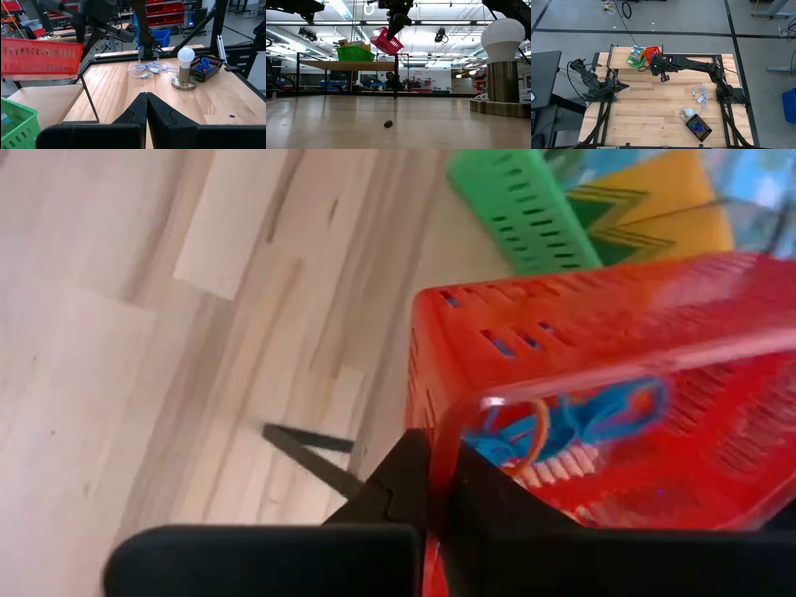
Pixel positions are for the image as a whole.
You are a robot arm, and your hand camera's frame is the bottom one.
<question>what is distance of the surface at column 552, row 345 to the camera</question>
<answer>84 mm</answer>
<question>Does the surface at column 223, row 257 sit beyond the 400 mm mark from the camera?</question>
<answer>no</answer>
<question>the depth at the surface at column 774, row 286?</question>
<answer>109 mm</answer>
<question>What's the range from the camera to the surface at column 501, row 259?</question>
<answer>434 mm</answer>
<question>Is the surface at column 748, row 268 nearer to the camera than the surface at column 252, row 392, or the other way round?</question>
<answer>the surface at column 748, row 268</answer>
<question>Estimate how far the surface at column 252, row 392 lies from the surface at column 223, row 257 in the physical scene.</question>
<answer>98 mm</answer>
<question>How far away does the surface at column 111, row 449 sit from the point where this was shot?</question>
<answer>256 mm</answer>
